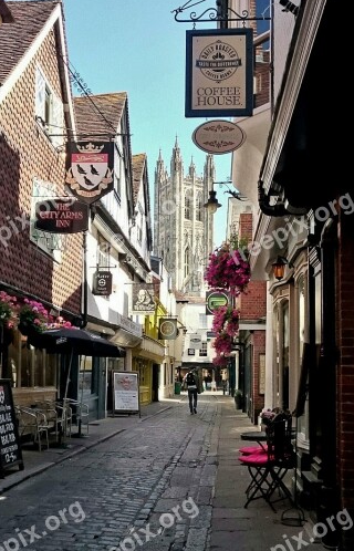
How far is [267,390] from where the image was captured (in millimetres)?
16540

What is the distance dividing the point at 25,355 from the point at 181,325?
148 ft

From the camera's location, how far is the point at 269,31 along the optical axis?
1293 centimetres

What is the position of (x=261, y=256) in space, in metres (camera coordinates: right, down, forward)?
(1.56, -0.36, 13.19)

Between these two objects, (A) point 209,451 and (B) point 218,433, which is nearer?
(A) point 209,451

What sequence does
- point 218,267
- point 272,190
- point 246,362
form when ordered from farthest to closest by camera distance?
1. point 246,362
2. point 218,267
3. point 272,190

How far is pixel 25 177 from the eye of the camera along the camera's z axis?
582 inches

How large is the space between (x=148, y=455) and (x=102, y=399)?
33.3ft

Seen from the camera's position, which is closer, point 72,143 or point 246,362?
point 72,143

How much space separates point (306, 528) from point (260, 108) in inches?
289

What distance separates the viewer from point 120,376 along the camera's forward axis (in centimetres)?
2209

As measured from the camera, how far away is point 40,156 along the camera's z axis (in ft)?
51.9

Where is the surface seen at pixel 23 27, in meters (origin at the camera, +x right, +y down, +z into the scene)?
(-3.45, -5.59, 15.90)

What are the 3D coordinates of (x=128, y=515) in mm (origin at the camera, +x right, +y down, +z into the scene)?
(-533, 2652, 7936)

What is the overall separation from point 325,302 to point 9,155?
8.91 m

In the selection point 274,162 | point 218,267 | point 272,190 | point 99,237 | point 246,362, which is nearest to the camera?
point 274,162

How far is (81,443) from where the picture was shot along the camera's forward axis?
599 inches

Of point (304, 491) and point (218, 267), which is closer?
point (304, 491)

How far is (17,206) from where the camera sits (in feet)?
46.2

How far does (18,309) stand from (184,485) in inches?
187

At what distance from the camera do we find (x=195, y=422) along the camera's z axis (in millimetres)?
22825

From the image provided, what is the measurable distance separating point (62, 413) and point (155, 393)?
25.2 meters

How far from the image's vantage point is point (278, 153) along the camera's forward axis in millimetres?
6309
